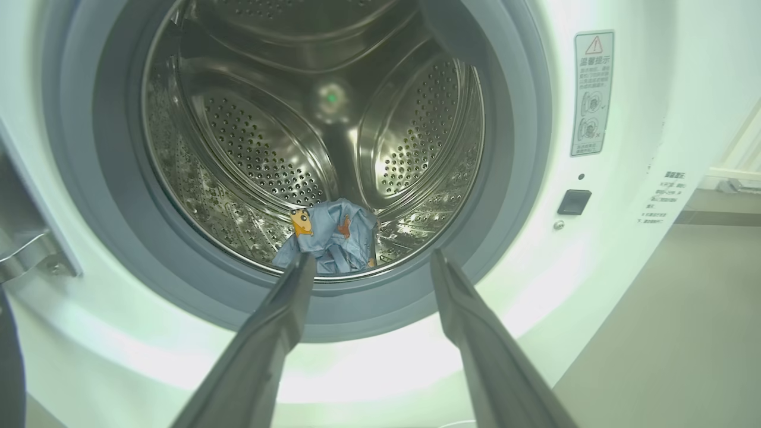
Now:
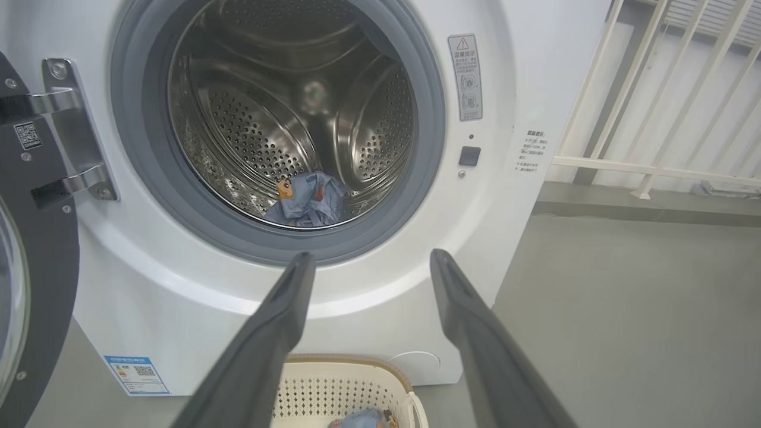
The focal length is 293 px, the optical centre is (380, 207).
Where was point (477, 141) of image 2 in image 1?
[587, 182]
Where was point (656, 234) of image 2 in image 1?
[692, 241]
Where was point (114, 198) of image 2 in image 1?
[72, 273]
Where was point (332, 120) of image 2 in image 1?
[352, 130]
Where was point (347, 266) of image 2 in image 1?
[392, 337]
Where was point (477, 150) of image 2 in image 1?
[586, 194]
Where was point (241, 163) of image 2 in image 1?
[245, 181]
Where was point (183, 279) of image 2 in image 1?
[177, 363]
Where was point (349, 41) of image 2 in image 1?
[377, 33]
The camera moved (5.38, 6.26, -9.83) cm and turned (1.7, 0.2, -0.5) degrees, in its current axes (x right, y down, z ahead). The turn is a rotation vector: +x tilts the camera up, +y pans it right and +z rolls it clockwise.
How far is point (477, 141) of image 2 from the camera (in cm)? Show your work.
Match in image 1: (587, 182)
Lens distortion: small
Corrected for the turn = (587, 182) rotated by (-1.7, -0.2, 0.5) degrees = (585, 193)
Disparity in x = 585 - 477 = 108 px
Pixels from centre = 585 - 380 = 205 px
Depth = (focal length * move right - pixels from centre * move ahead) / disparity = (293 * 5.38 - 205 * (-9.83)) / 108 = (1576.34 - (-2015.15)) / 108 = 3591.49 / 108 = 33.3 cm
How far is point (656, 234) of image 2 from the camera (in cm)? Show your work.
Match in image 1: (692, 241)
Lens distortion: too large to triangulate
Estimated depth ≈ 115.9 cm
